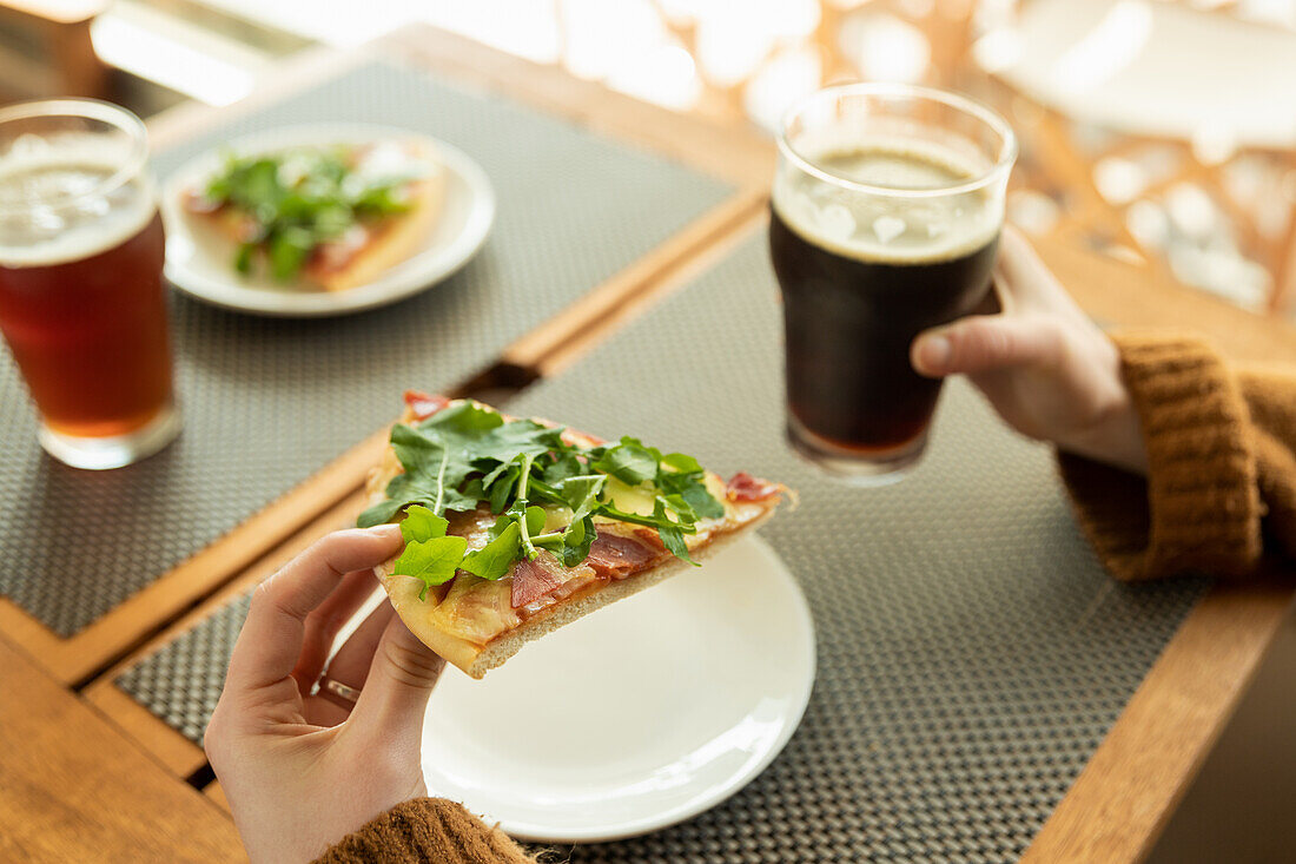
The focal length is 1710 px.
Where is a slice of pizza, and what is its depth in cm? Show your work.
Pixel: (536, 525)
Endpoints: (362, 525), (789, 493)
Size in pixels = √((789 - 362)² + (525 - 493)²) = 428 px
True size ≈ 16.3 cm
Depth = focal length × true size / size in pixels = 1710 × 16.3 / 428 = 65.1 cm
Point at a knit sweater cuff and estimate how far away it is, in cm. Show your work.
Pixel: (1181, 469)
Endpoints: (1168, 574), (1183, 337)
Size in pixels = √((1183 - 1168)² + (574 - 337)²) = 237 px
True size ≈ 10.5 cm
Depth = focal length × true size / size in pixels = 1710 × 10.5 / 237 = 75.8 cm
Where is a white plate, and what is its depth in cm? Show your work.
Pixel: (633, 708)
Endpoints: (435, 795), (812, 622)
Size in pixels = √((812 - 435)² + (795 - 622)²) = 415 px
True size ≈ 16.2 cm
Depth = focal length × true size / size in pixels = 1710 × 16.2 / 415 = 66.8 cm
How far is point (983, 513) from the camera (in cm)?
79.7
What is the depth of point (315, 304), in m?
0.879
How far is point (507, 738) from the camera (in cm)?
66.2
